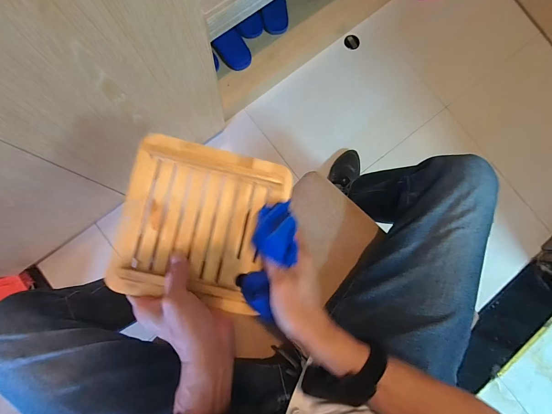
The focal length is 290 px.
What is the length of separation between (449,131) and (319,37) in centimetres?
56.7

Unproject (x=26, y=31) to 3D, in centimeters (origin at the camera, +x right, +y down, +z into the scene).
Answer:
(-28.2, -19.9, 33.2)

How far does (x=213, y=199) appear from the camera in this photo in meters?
0.355

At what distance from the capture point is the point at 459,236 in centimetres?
43.1

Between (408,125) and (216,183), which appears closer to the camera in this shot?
(216,183)

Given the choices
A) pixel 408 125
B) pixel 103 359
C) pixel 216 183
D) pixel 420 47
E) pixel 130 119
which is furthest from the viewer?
pixel 420 47

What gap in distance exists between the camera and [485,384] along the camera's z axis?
3.287 ft

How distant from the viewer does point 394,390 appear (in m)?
0.304

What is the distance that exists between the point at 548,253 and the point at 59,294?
146.3 centimetres

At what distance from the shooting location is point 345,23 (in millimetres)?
1100

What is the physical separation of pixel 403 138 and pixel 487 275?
1.973ft

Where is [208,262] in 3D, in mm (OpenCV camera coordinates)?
(-81, 67, 349)

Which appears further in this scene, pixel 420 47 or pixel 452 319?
pixel 420 47

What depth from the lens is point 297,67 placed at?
3.371ft

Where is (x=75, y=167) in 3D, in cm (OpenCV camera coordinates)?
(-41.1, -8.0, 60.1)

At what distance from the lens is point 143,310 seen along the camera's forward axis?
0.326m

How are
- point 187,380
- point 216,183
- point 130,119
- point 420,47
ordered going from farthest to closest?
point 420,47 > point 130,119 > point 216,183 > point 187,380

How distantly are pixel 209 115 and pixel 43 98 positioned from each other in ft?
1.391

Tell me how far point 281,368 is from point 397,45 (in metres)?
1.178

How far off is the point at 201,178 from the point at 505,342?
4.025ft

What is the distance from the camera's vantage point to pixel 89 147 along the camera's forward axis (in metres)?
0.573

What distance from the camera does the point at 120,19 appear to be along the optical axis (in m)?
0.394

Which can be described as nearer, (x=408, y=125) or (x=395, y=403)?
(x=395, y=403)
